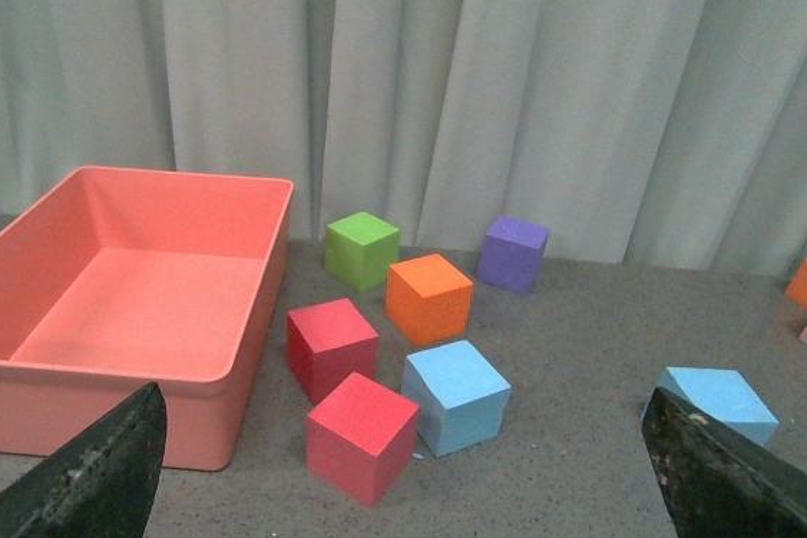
- viewer distance to the purple cube: 63 centimeters
- the purple cube physical width: 6 centimeters
